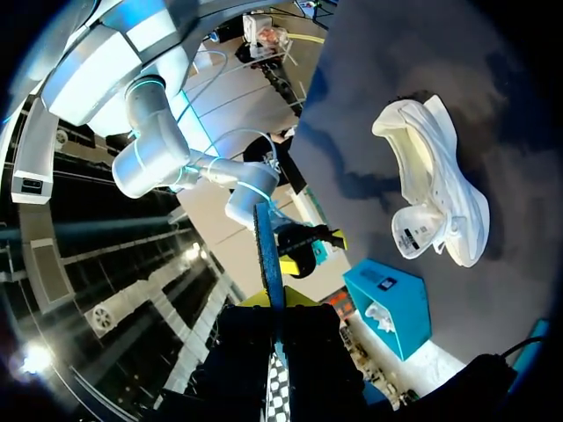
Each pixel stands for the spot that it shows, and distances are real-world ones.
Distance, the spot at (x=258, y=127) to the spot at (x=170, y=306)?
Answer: roughly 476.5 cm
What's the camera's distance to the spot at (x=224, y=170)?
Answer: roughly 54.7 cm
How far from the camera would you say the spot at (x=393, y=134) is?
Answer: roughly 21.1 cm
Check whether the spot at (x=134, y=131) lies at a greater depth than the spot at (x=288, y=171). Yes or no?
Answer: no
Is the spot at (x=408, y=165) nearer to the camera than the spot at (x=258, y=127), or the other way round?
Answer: the spot at (x=408, y=165)
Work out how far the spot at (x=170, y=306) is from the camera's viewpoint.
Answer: roughly 391.6 cm
